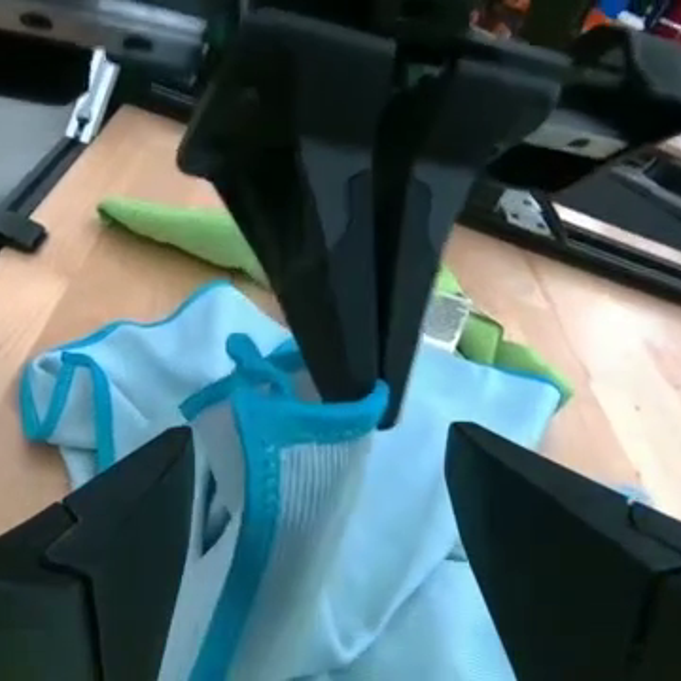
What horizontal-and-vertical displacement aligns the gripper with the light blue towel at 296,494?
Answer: 0.4 cm left and 0.8 cm down
